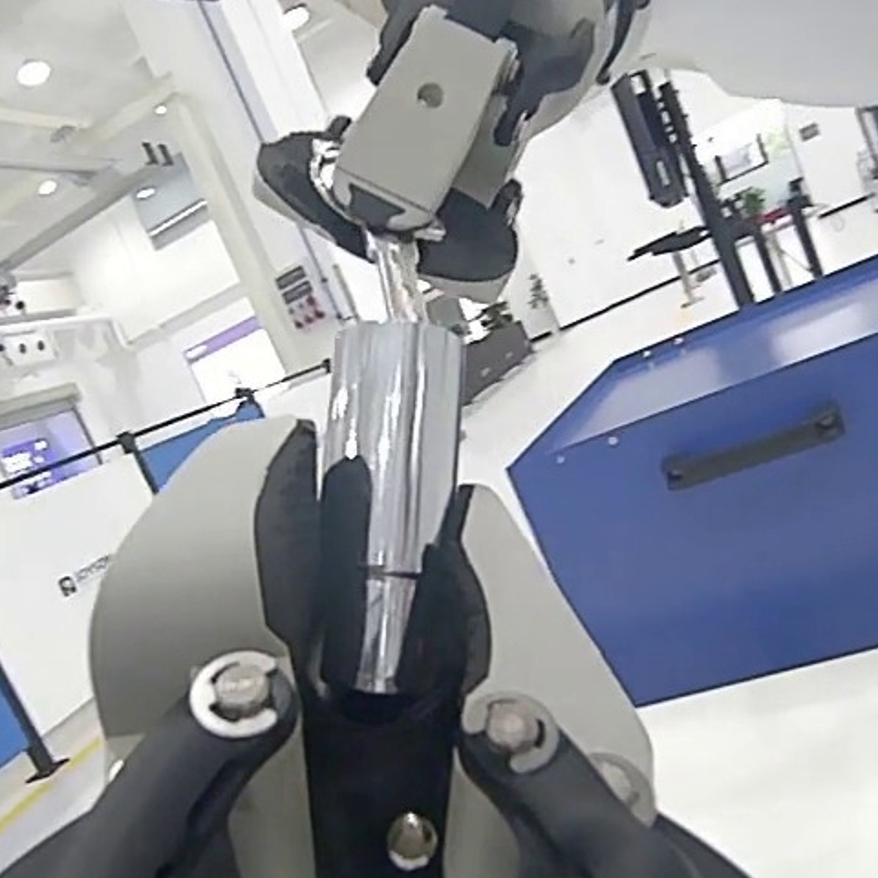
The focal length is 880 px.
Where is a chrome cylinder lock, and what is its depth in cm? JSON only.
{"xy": [397, 443], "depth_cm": 12.1}
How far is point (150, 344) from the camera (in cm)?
697.5
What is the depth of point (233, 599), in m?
0.105
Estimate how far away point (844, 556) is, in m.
0.697
